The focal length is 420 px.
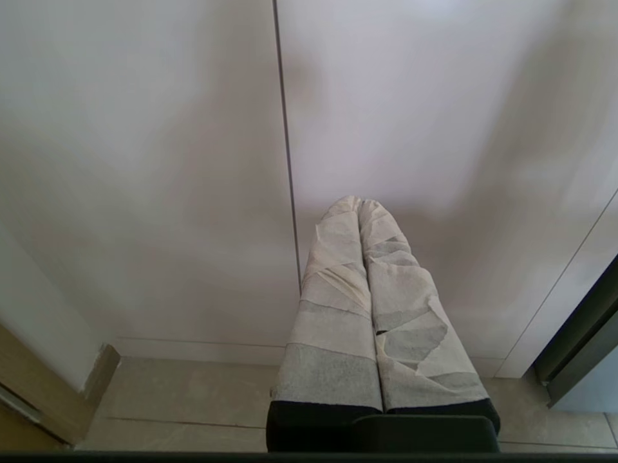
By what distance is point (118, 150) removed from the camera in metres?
0.571

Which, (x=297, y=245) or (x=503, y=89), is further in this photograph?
(x=297, y=245)

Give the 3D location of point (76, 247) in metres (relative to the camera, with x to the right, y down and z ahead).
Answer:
(-0.402, 0.027, 0.733)

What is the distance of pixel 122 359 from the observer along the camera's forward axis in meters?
1.054

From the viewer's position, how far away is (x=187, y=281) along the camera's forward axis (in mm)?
788

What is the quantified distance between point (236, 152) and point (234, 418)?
2.163ft

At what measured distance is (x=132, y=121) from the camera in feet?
1.753

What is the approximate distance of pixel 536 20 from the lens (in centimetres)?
41.0

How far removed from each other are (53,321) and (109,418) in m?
0.284

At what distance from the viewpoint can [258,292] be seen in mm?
797

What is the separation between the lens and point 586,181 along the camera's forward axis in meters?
0.547

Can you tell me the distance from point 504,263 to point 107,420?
910 millimetres

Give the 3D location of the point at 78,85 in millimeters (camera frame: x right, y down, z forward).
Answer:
(-272, -173, 501)

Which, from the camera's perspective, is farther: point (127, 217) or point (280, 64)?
point (127, 217)

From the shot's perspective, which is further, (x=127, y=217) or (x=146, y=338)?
(x=146, y=338)

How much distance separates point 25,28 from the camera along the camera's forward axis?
1.496ft

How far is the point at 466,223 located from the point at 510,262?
127 mm

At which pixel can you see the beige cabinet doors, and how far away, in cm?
(166,161), 57.8 cm
